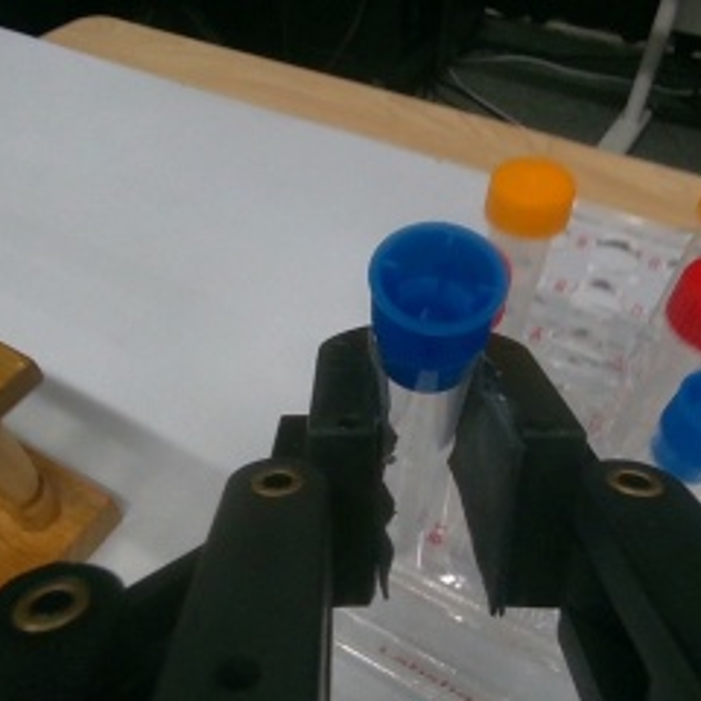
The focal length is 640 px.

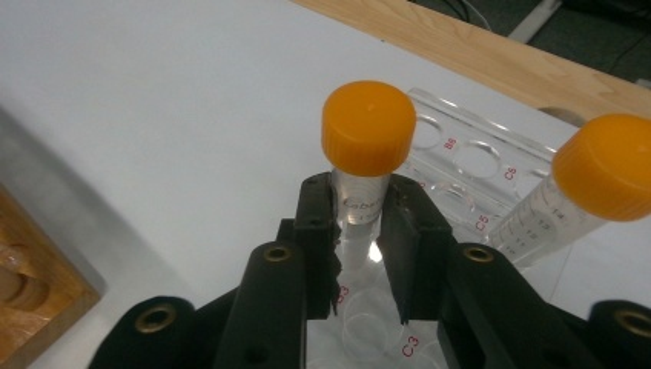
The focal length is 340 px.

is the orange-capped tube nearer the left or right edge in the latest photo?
right
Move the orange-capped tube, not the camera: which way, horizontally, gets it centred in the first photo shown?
left
